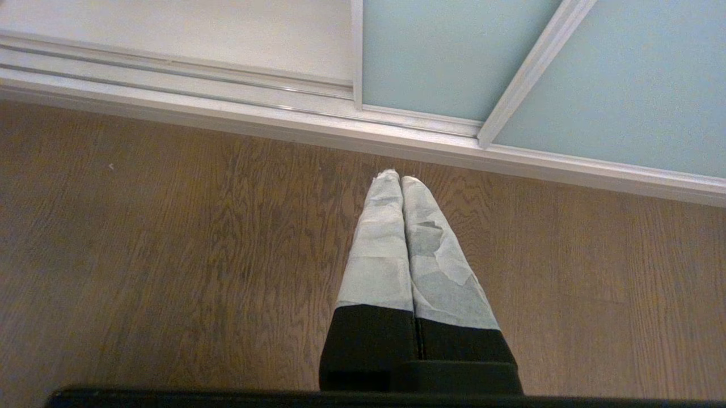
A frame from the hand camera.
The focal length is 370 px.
* **the wood floor at pixel (170,255) depth:** 67.1 cm
* **nearer item, the spot at (343,134) vs the spot at (522,71):** the spot at (522,71)
* **depth difference (the spot at (224,154) farther than the spot at (626,148)):** 12.4 cm
